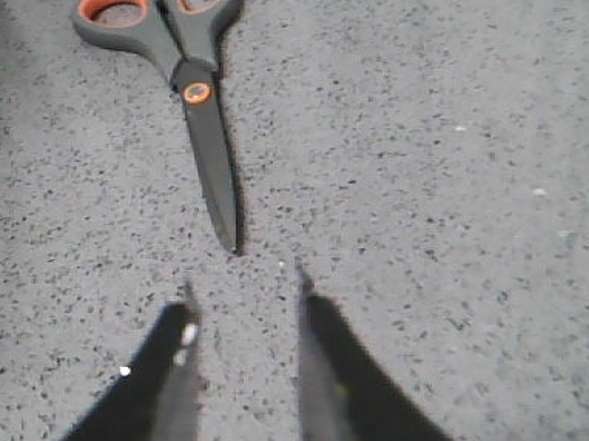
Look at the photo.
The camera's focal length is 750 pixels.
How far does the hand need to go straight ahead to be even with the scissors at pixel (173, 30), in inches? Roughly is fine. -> 10 in
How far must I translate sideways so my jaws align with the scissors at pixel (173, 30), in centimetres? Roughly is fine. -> left: 3 cm
